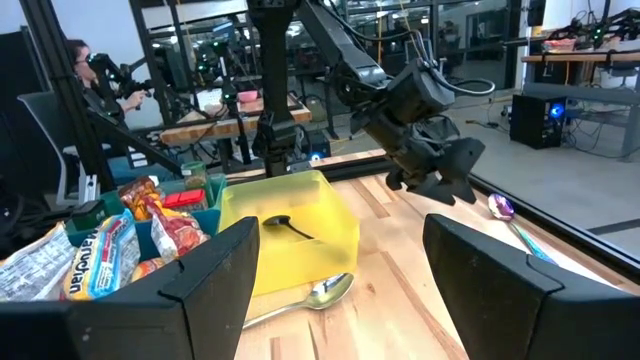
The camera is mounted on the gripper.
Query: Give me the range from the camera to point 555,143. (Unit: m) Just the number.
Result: 3.4
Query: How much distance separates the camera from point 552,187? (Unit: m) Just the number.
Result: 2.6
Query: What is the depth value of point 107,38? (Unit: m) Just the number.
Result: 3.5
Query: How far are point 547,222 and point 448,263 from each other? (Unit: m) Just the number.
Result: 0.5
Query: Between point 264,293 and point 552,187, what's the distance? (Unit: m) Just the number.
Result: 2.9
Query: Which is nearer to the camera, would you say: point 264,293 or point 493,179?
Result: point 264,293
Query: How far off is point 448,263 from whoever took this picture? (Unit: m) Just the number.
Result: 0.1
